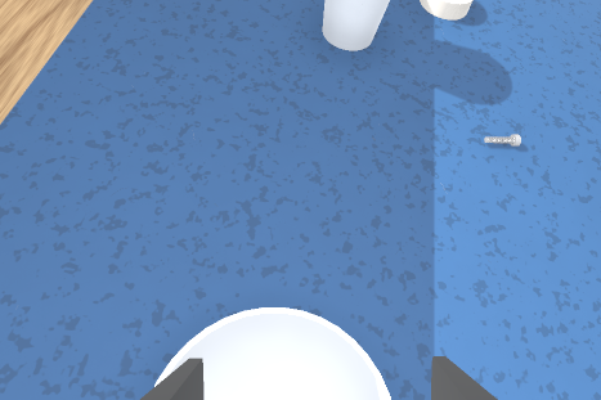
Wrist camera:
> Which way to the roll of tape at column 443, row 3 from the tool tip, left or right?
right
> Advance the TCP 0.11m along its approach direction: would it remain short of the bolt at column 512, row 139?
yes
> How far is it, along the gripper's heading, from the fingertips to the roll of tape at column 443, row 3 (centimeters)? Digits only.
34.3
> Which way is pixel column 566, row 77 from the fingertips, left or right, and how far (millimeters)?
right 236
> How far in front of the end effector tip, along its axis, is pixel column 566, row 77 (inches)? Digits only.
12.7
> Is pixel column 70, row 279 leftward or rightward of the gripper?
left
